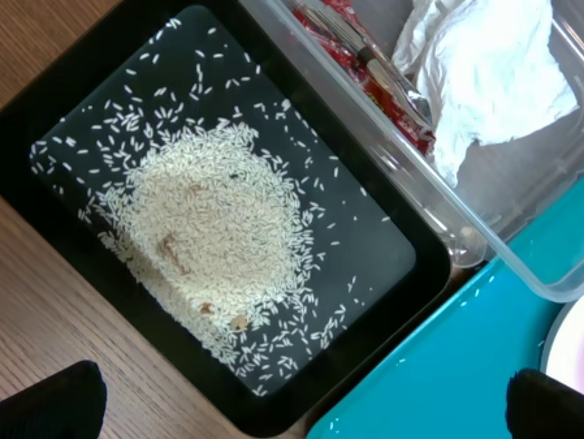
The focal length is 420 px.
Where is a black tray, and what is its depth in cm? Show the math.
Position in the image: (60, 90)
Opposite edges: (73, 47), (357, 365)
Span in the image = sqrt((357 - 73)**2 + (365 - 47)**2) = 426 px
Actual span ~ 28.1 cm
Distance from the camera = focal length * actual span / span in the image = 420 * 28.1 / 426 = 27.7 cm
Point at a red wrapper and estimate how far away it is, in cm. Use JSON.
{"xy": [420, 137], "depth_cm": 27.4}
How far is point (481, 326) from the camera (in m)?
0.332
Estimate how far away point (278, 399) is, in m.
0.321
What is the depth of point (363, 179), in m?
0.308
